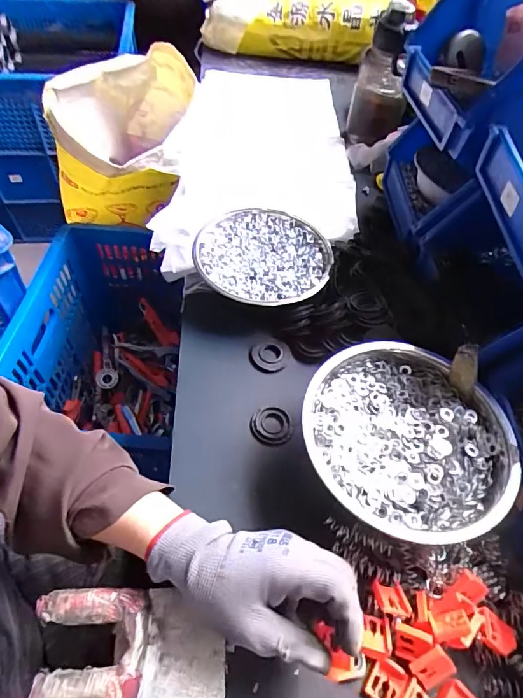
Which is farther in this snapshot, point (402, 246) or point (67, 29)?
point (67, 29)

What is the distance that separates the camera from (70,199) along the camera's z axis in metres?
0.833

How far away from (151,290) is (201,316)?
0.540 meters

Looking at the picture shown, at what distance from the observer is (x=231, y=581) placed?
29.7 cm

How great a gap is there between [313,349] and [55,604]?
1.116ft

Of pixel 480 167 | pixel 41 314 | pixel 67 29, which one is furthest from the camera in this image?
pixel 67 29

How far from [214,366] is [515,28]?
53.8 cm

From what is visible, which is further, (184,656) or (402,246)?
(402,246)

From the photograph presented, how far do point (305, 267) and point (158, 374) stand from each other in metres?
0.607

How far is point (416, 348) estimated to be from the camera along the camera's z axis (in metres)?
0.443

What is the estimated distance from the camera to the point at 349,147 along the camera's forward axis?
0.793 m

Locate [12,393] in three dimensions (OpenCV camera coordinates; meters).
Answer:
(-0.213, 0.038, 0.375)

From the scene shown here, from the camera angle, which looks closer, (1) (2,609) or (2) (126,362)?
(1) (2,609)

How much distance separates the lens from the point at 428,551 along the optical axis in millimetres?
380

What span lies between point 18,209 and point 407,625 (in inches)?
55.13

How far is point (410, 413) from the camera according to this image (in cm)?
41.4

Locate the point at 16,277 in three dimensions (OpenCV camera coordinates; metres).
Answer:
(-0.432, -0.126, 0.772)

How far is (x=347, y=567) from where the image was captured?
12.49 inches

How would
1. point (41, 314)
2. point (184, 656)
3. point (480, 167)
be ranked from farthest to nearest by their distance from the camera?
point (41, 314)
point (480, 167)
point (184, 656)

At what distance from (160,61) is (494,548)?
980 mm

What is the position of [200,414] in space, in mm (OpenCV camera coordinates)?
(-65, 70, 467)

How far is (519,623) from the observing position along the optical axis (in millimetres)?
357

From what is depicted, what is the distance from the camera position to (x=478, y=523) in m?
0.344
